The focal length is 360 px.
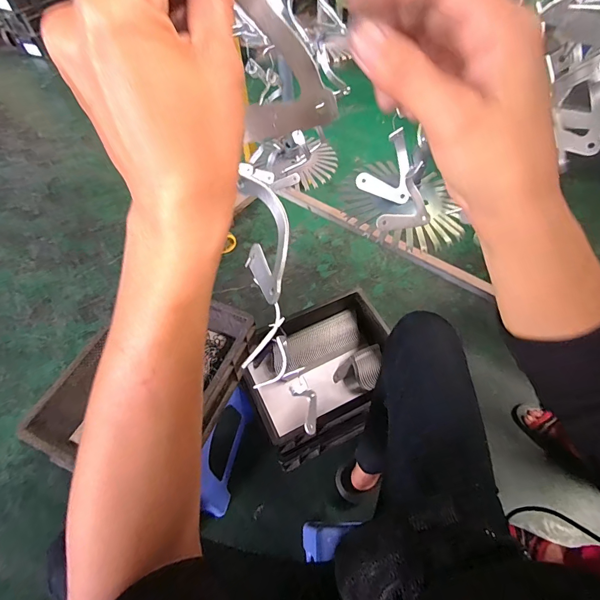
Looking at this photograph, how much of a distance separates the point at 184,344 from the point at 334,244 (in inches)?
44.62

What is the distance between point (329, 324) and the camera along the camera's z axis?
89.7 cm

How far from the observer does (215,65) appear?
0.140 m

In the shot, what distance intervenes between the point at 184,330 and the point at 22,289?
1322 mm

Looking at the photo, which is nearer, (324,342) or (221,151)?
(221,151)

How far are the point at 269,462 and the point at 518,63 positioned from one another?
2.930ft

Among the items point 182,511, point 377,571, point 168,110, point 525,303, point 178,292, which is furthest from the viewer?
point 377,571

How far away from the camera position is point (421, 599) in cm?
32.0

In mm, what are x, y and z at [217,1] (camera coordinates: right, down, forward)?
(-34, -121, 147)

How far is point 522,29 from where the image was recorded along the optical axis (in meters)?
0.147

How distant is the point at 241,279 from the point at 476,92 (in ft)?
3.605

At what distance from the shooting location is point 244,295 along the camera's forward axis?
1.149 metres

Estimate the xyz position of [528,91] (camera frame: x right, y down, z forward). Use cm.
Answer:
(9.4, -8.6, 14.9)

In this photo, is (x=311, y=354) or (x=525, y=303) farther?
(x=311, y=354)

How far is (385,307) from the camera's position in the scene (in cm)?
115.4

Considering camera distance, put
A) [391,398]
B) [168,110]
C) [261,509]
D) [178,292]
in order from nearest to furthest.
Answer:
[168,110] → [178,292] → [391,398] → [261,509]

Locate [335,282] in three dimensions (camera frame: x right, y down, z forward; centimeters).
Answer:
(11.5, -5.8, 119.3)

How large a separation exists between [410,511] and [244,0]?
0.447m

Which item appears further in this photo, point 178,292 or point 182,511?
point 182,511

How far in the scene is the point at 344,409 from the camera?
82.6 centimetres

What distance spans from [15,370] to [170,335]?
119.0cm

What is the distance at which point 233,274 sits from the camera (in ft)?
3.937

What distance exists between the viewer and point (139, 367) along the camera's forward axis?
0.167 m
